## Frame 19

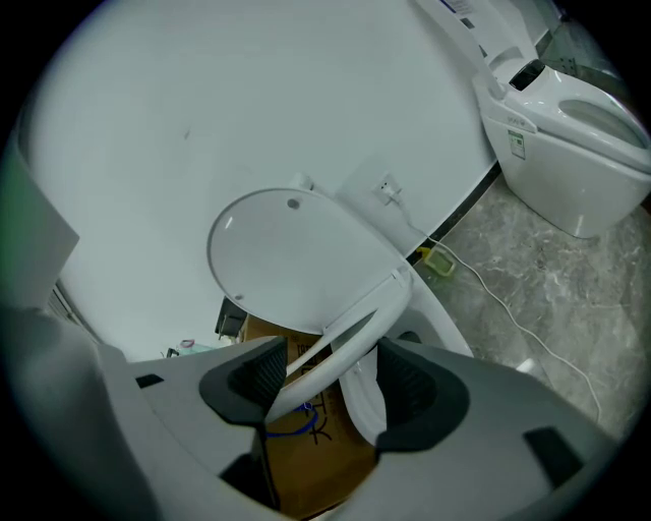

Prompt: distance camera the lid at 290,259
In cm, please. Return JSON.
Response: {"answer_cm": 31.2}

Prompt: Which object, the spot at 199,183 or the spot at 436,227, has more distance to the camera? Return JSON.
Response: {"answer": "spot at 436,227"}

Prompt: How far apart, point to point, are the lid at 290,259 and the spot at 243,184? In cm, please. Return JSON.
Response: {"answer_cm": 29.8}

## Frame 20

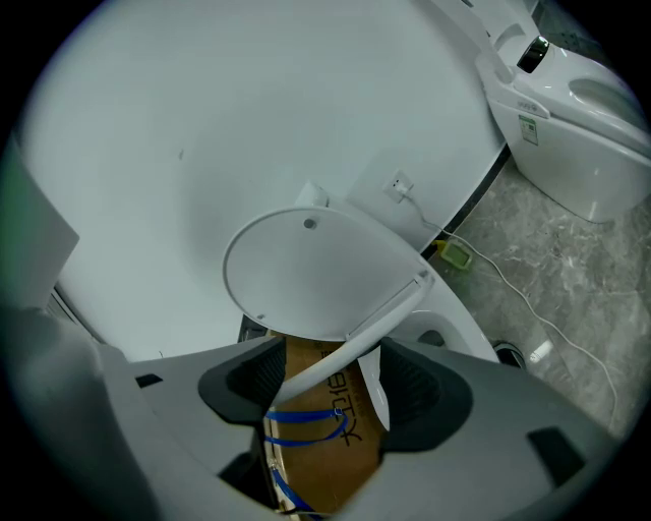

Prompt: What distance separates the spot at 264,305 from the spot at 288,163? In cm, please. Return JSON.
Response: {"answer_cm": 36.3}

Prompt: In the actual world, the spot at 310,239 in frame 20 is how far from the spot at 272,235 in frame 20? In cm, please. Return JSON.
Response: {"answer_cm": 6.2}

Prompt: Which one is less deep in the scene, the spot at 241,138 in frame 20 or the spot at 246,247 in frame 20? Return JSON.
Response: {"answer": "spot at 246,247 in frame 20"}

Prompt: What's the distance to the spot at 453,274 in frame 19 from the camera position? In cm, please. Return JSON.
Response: {"answer_cm": 60.3}

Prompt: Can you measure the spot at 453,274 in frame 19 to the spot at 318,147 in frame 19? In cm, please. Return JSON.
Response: {"answer_cm": 75.4}

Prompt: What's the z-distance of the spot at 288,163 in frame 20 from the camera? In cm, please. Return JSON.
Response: {"answer_cm": 35.3}

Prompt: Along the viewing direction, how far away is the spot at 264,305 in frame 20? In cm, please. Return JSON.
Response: {"answer_cm": 34.0}

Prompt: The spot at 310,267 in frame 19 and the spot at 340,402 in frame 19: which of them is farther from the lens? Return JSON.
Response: {"answer": "spot at 340,402 in frame 19"}

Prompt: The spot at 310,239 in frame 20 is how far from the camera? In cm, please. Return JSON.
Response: {"answer_cm": 24.8}

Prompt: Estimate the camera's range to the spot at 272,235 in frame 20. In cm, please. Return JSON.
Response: {"answer_cm": 23.5}

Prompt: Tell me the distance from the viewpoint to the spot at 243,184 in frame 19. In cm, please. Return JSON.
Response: {"answer_cm": 39.6}

